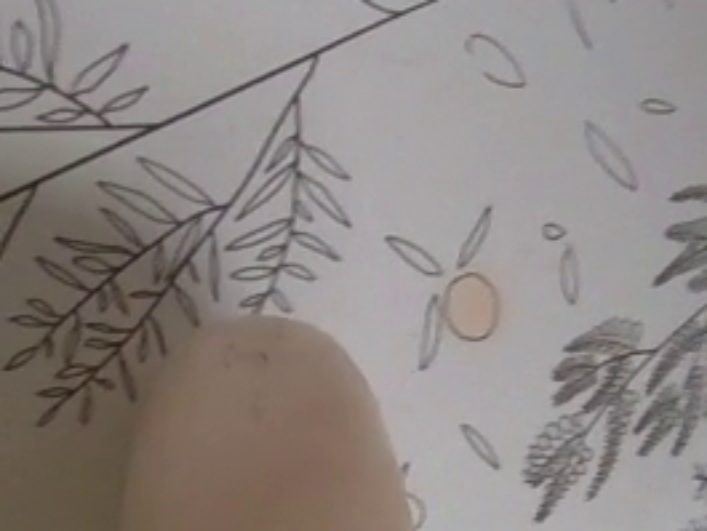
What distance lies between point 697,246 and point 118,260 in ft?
0.316

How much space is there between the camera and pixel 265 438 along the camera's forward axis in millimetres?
72

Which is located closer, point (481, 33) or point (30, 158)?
point (30, 158)

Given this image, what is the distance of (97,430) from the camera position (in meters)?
0.110

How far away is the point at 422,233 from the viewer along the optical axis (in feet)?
0.450

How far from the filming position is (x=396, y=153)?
0.446 feet

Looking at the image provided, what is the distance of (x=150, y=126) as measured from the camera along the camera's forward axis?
0.116m

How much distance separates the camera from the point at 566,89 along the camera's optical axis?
0.506 feet

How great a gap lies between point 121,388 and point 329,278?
0.030m

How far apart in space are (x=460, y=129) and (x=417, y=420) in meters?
0.039

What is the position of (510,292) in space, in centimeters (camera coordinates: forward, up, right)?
(14.5, -0.4, 2.1)

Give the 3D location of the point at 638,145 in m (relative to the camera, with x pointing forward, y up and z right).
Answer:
(0.162, 0.018, 0.042)

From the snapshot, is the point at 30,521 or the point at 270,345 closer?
the point at 270,345

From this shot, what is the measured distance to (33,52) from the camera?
10.9 cm

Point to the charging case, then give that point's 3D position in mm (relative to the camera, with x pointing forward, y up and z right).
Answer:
(273, 516), at (67, -16, -5)

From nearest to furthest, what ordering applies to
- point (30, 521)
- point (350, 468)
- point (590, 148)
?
point (350, 468) → point (30, 521) → point (590, 148)

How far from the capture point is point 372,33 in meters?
0.135

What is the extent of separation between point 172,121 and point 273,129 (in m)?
0.013
